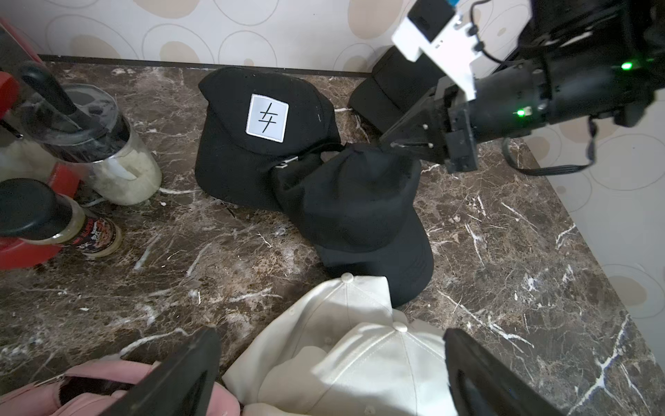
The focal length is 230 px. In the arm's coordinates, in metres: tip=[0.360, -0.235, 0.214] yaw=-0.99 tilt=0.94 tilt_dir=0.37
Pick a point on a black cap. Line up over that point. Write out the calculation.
Black cap: at (271, 117)
Where the gripper would land: (284, 330)
Gap right in the image ≈ -0.040 m
Gap up in the image ≈ 0.239 m
Image right, in the arm's axes = (cos(yaw), sin(yaw)) = (cos(-0.99), sin(-0.99)) = (0.549, -0.836)
Image up, in the arm's axes = (-sin(yaw), cos(yaw)) = (0.836, 0.549)
Move = gap right × image right + gap up × image up = -0.040 × (0.549, -0.836) + 0.239 × (0.836, 0.549) = (0.178, 0.165) m
New position = tip + move = (0.360, -0.235) + (0.178, 0.165) = (0.538, -0.070) m
Length of the move = √(0.178² + 0.165²) = 0.243 m
Lined up already (within 0.02 m)? 0.243 ≥ 0.02, so no
